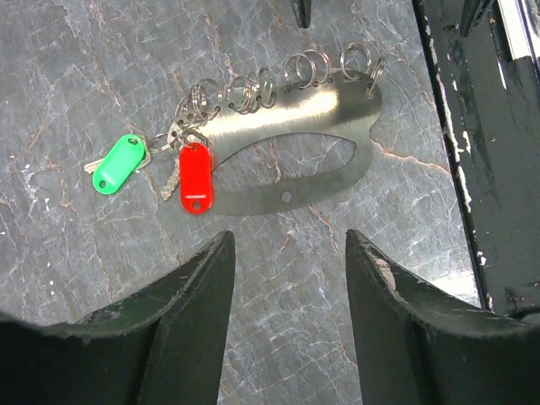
Does a 0.01 metres opening suffice to grasp the red tag at (195, 158) across its width? Return JSON. Answer: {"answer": false}
what length is the red tag at (195, 158)
(Unit: metres) Return JSON. Answer: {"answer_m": 0.049}
In this picture, how far from the camera is the green plastic tag at (122, 158) (metres)? Return JSON. Answer: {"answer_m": 0.276}
how wide the green plastic tag at (122, 158) is (metres)? Return JSON. Answer: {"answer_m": 0.021}
Compute the depth of the red tag at (195, 158) in camera coordinates. (Unit: metres) Return JSON. Answer: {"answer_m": 0.267}
Can u tell how long the green plastic tag at (122, 158) is
(Unit: metres) Return JSON. Answer: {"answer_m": 0.049}
